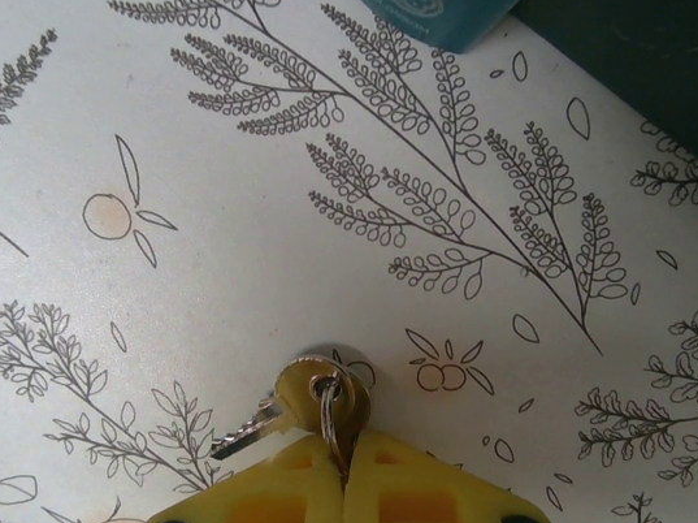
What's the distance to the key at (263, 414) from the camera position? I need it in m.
About 0.092 meters.

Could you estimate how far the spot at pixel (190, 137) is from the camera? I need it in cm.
About 8.4 centimeters.

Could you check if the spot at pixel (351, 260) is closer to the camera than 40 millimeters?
No.

